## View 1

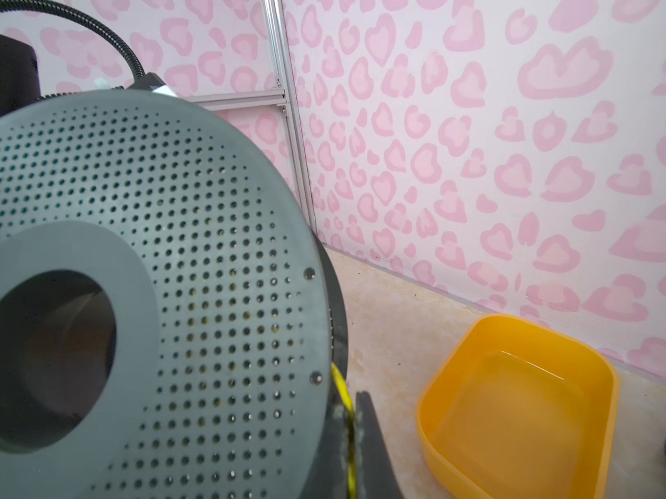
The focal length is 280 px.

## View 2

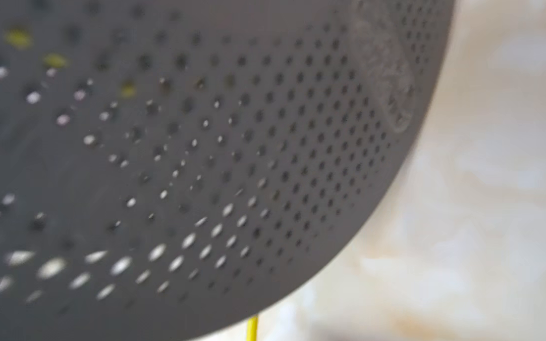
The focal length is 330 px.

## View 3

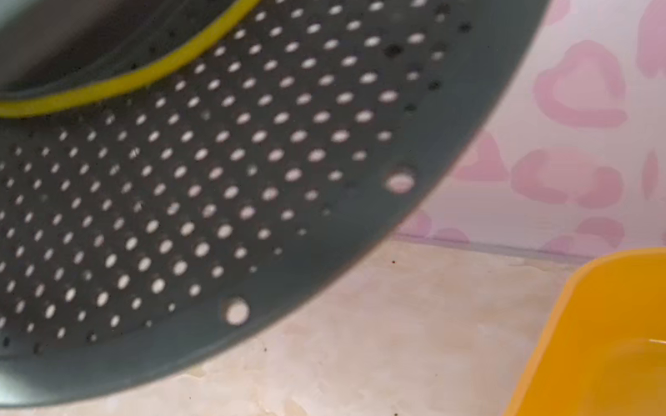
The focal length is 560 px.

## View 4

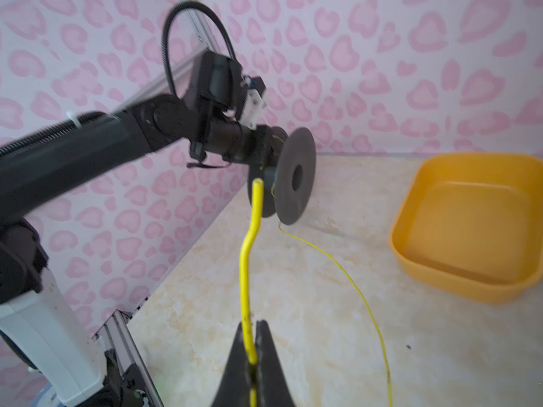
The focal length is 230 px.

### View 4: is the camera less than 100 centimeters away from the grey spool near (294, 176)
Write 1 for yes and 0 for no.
1

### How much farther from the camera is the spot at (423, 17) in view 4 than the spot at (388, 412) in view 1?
5.8 centimeters.

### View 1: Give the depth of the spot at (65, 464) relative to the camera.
8.7 centimeters.

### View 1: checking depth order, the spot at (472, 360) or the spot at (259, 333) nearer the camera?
The spot at (259, 333).

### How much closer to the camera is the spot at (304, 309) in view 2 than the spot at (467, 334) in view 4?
20.6 centimeters.

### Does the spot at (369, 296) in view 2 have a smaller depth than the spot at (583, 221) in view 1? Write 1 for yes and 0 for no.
1

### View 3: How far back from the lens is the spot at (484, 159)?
57.2 centimeters.

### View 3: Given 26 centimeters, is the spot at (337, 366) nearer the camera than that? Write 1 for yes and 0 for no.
0

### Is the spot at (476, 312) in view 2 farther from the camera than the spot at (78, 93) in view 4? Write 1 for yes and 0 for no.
0

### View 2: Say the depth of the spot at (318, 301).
12.0 centimeters.

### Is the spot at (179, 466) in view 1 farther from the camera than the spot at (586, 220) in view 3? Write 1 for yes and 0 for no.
0

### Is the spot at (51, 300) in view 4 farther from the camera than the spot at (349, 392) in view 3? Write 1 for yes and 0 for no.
0

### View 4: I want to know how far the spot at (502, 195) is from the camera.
43.0 centimeters.

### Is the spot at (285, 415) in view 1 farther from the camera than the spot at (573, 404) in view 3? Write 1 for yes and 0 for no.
0

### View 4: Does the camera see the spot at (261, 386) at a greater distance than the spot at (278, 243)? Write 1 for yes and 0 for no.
0

